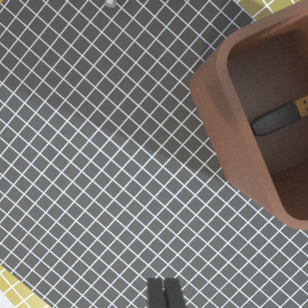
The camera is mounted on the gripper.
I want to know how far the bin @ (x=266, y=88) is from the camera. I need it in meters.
0.208 m
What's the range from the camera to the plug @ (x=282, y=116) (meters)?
0.203 m
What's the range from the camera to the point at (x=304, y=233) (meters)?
0.224 m
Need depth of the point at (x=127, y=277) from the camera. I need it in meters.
0.224 m
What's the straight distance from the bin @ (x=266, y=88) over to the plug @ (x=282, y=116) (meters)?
0.022 m
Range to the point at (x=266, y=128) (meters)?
0.203 m
